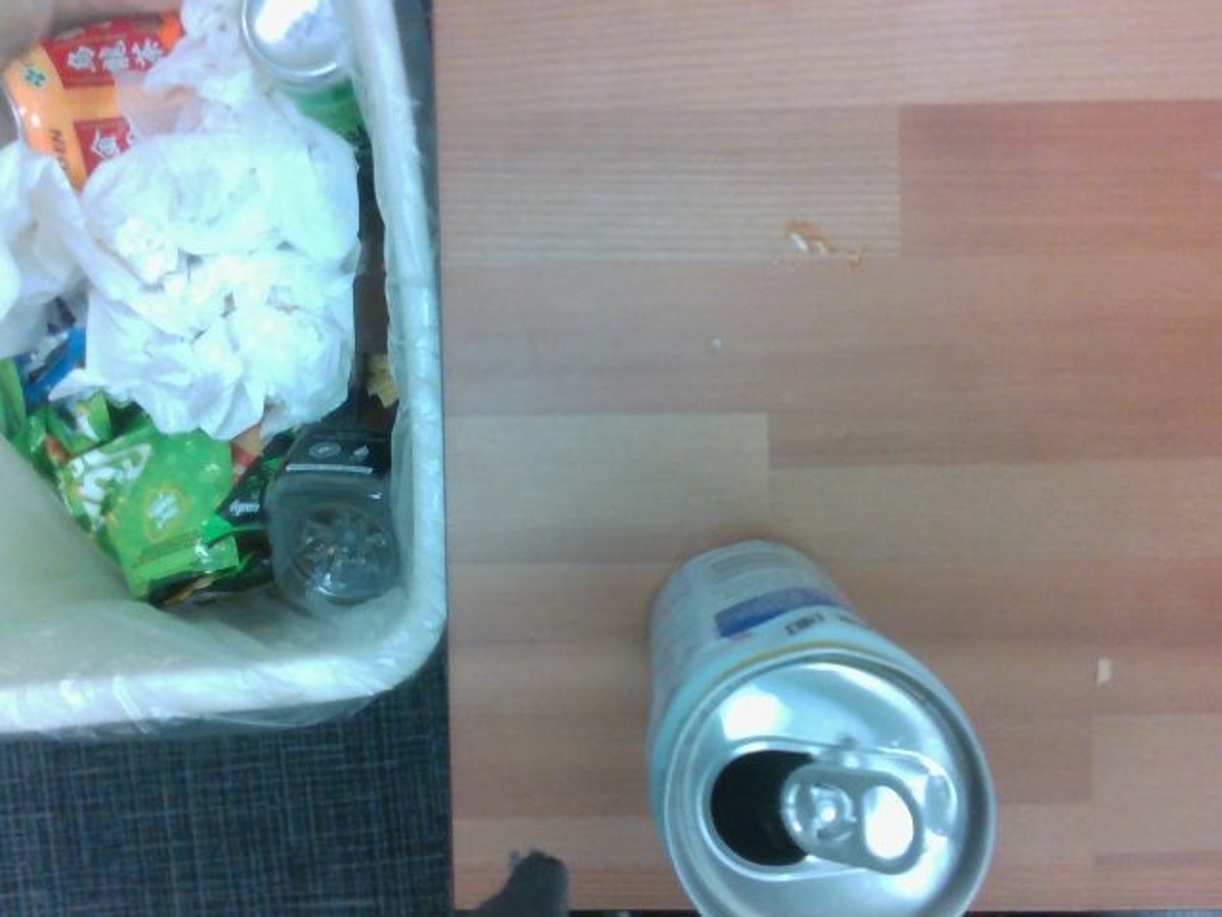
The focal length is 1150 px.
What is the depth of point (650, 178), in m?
0.332
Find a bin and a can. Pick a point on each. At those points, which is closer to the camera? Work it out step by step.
Bin: pixel (96, 663), depth ≈ 41.3 cm
Can: pixel (821, 784), depth ≈ 18.3 cm
Depths: 18.3 < 41.3
Answer: can
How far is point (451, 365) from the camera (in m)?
0.333
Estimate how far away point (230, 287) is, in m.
0.507
